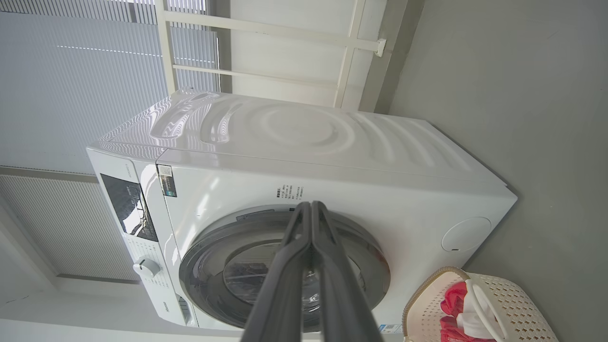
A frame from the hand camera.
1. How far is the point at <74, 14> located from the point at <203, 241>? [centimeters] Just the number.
151.0
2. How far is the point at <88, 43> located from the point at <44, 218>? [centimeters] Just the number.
135.7
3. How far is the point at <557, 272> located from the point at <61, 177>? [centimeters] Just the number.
237.4
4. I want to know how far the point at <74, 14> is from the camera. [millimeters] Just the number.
1074
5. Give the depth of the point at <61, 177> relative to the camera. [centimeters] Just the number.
149.2
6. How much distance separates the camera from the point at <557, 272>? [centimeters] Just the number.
40.2
